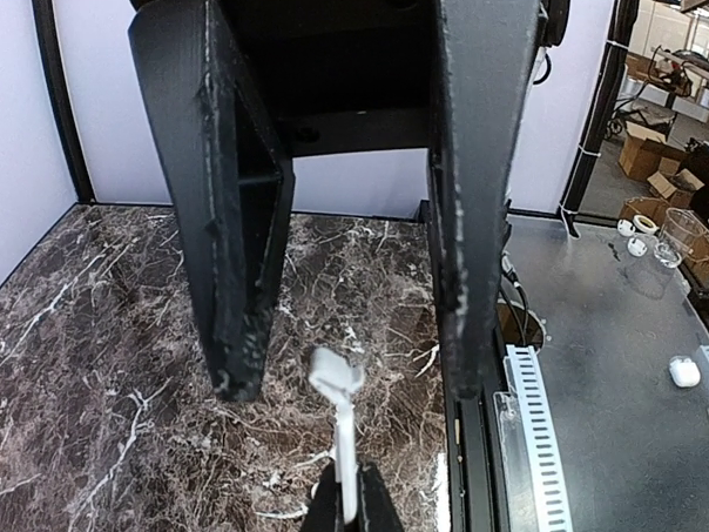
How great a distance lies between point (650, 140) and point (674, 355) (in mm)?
3116

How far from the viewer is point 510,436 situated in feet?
1.255

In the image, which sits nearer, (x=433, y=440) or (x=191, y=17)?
(x=191, y=17)

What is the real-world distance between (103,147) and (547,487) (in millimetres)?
938

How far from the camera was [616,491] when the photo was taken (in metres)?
0.321

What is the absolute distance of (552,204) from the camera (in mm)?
728

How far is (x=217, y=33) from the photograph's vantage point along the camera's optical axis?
66mm

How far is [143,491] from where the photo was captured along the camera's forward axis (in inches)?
12.30

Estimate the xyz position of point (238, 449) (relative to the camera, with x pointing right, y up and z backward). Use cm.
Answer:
(-11.4, -18.3, -36.3)

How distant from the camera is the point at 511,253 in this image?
632 mm

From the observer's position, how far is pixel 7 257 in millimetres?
541

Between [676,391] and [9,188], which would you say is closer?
[676,391]

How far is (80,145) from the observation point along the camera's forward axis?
70.0 centimetres

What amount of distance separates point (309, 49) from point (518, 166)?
2.241 feet

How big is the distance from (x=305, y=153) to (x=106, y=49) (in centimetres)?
73.5

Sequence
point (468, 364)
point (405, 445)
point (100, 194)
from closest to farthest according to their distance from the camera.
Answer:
1. point (468, 364)
2. point (405, 445)
3. point (100, 194)

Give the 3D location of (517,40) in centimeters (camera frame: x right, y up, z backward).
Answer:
(2.8, 3.8, -5.7)

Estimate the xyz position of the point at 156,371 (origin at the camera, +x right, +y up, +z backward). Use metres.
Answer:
(-0.232, -0.125, -0.424)

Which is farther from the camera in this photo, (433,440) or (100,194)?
(100,194)

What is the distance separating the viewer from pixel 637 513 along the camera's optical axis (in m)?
0.298

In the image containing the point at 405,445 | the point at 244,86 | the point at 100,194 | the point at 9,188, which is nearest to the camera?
the point at 244,86

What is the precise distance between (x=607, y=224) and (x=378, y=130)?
80.1 centimetres

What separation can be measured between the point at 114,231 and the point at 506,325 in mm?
657
